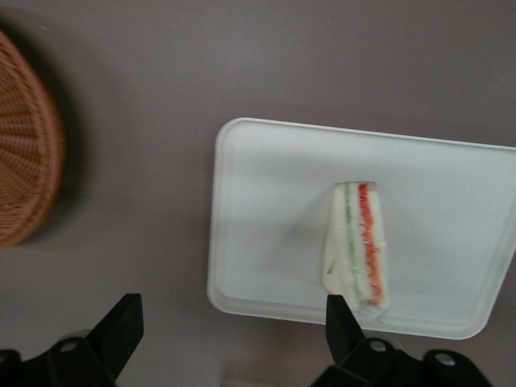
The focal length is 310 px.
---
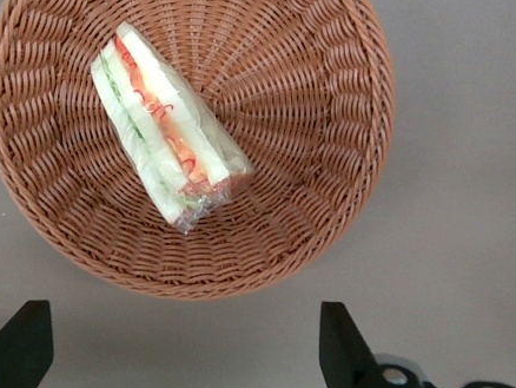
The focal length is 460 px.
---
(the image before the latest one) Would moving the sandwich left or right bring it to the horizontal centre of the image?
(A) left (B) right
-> (A)
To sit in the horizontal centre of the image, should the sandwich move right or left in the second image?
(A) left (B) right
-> (B)
